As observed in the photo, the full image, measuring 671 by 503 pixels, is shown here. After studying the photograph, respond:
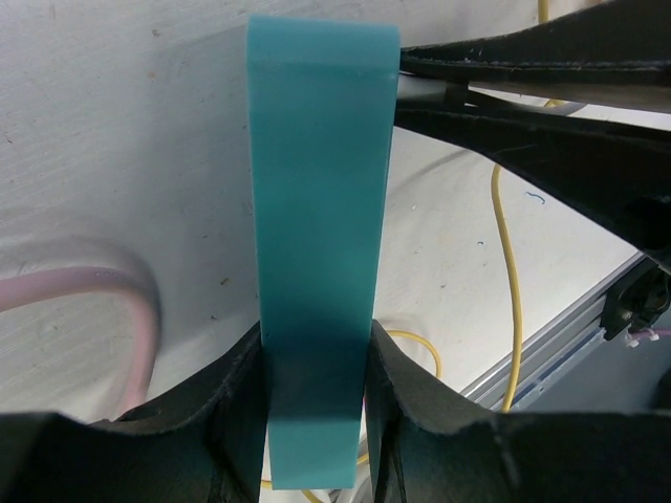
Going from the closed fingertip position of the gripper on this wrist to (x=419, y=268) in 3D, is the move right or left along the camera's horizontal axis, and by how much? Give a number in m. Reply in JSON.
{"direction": "right", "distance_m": 0.047}

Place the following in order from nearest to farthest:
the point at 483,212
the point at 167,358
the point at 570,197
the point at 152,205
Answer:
the point at 570,197
the point at 152,205
the point at 167,358
the point at 483,212

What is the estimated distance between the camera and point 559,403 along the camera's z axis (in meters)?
0.414

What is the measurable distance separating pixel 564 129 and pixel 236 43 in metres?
0.088

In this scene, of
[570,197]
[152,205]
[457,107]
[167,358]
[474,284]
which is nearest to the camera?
[570,197]

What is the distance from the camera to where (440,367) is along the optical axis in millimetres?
257

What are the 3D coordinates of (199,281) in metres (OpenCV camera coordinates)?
(-0.050, 0.009, 0.142)

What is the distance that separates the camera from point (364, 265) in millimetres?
105

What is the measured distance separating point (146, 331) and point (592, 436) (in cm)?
13.9

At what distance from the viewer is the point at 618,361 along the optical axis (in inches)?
18.03

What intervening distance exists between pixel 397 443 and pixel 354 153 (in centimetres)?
5.9

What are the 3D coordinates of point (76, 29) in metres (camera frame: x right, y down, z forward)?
(-0.062, -0.053, 0.095)

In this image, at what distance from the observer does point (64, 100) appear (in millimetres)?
99

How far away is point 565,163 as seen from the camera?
7.7cm

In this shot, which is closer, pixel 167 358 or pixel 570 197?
pixel 570 197

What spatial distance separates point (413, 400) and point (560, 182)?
50mm

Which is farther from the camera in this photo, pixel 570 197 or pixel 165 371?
pixel 165 371

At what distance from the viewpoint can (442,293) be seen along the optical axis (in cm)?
22.5

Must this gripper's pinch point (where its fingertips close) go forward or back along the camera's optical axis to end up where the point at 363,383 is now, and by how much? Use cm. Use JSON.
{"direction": "back", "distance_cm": 2.3}

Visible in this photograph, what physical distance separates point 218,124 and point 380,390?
0.088 meters

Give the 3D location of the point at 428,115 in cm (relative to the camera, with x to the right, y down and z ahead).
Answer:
(2.2, -3.5, 10.4)

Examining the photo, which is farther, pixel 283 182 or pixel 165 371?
pixel 165 371

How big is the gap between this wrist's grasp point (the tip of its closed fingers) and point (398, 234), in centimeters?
6.0

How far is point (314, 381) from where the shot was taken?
12.2 centimetres

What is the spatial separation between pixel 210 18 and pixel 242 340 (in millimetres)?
88

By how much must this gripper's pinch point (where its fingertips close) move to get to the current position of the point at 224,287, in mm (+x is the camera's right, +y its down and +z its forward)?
(-35, -12, 0)

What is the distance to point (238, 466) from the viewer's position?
0.279ft
